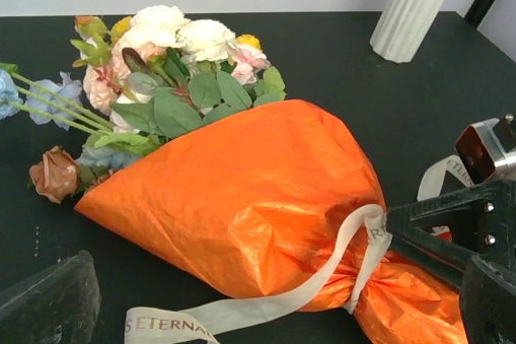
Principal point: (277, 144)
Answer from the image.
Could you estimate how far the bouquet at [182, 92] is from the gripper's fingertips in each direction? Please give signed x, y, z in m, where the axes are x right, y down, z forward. (-0.089, -0.081, 0.273)
